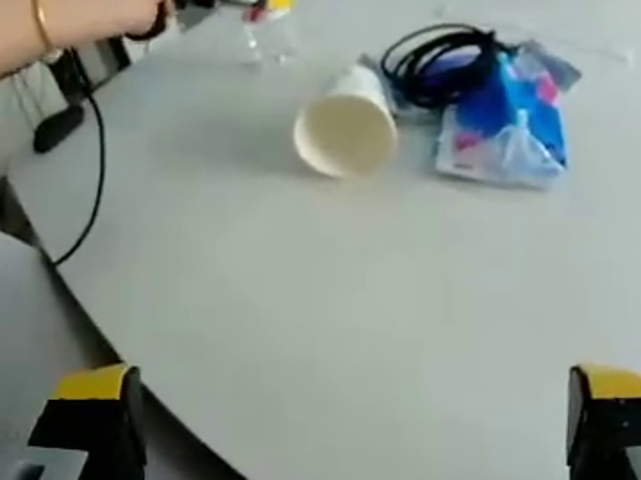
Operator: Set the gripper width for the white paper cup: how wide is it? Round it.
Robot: My estimate is 8cm.
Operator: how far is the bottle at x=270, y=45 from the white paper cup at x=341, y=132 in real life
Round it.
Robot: Around 23cm, point to point.
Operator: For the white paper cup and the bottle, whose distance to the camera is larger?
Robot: the bottle
